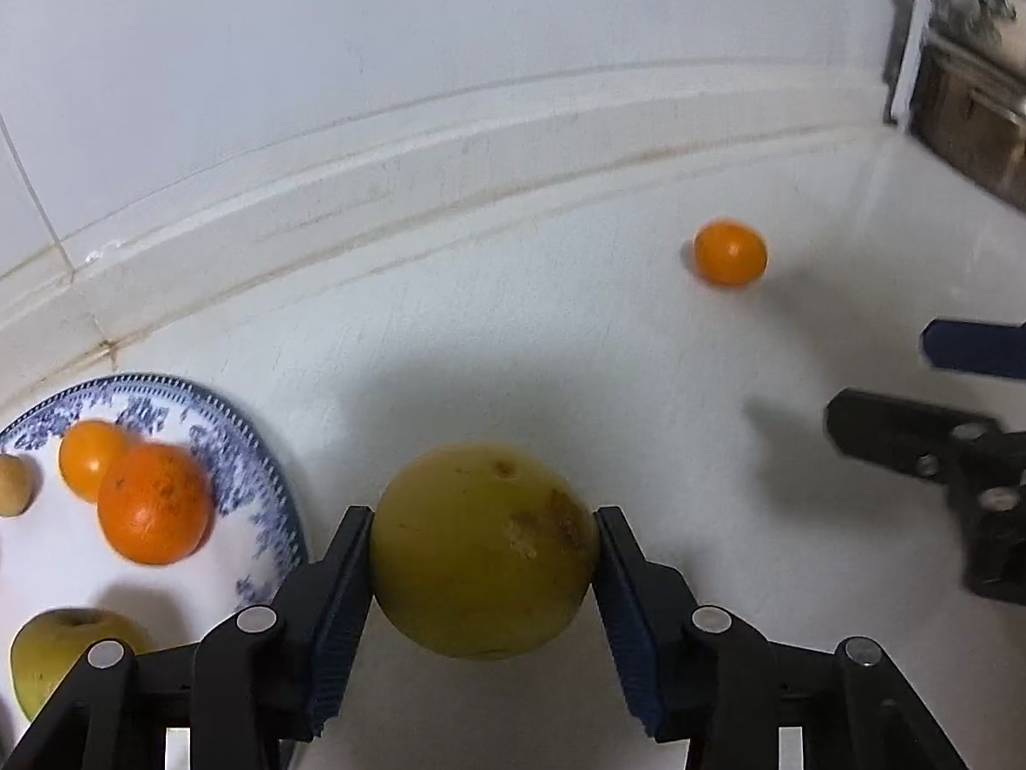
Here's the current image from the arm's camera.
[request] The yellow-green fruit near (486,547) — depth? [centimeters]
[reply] about 8.8 cm
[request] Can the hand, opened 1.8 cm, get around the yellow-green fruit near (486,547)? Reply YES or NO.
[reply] NO
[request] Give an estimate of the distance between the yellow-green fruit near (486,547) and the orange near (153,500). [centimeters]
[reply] about 10.9 cm
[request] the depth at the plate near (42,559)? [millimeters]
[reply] about 146 mm
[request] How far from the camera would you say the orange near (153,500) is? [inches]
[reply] about 5.3 in
